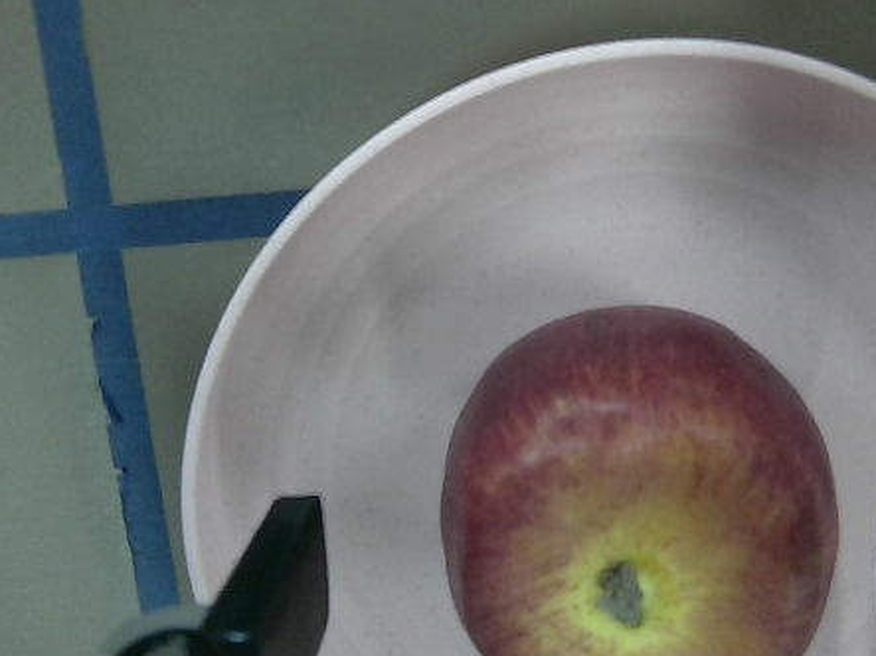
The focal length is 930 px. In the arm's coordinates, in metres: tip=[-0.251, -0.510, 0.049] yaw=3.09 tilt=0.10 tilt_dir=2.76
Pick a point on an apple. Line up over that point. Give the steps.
Apple: pixel (637, 544)
Spot straight below the gripper: (601, 517)
Error right in the picture ~ 0.004 m
Error up in the picture ~ 0.001 m
Picture right, in the arm's axes = (cos(yaw), sin(yaw)) = (cos(3.09), sin(3.09)) = (-0.999, 0.052)
Picture up, in the arm's axes = (-sin(yaw), cos(yaw)) = (-0.052, -0.999)
Move = error right * picture right + error up * picture up = 0.004 * (-0.999, 0.052) + 0.001 * (-0.052, -0.999) = (-0.004, -0.001) m
Goal = tip + move = (-0.251, -0.510) + (-0.004, -0.001) = (-0.255, -0.511) m
Length of the move = sqrt((-0.004)**2 + (-0.001)**2) = 0.004 m
Already lined up (within 0.02 m)? 0.004 < 0.02, so yes
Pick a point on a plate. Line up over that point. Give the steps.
Plate: pixel (677, 159)
Spot straight below the gripper: (601, 517)
Error right in the picture ~ 0.023 m
Error up in the picture ~ 0.056 m
Picture right, in the arm's axes = (cos(yaw), sin(yaw)) = (cos(3.09), sin(3.09)) = (-0.999, 0.052)
Picture up, in the arm's axes = (-sin(yaw), cos(yaw)) = (-0.052, -0.999)
Move = error right * picture right + error up * picture up = 0.023 * (-0.999, 0.052) + 0.056 * (-0.052, -0.999) = (-0.026, -0.055) m
Goal = tip + move = (-0.251, -0.510) + (-0.026, -0.055) = (-0.277, -0.565) m
Length of the move = sqrt((-0.026)**2 + (-0.055)**2) = 0.061 m
Already lined up (within 0.02 m)? 0.061 >= 0.02, so no
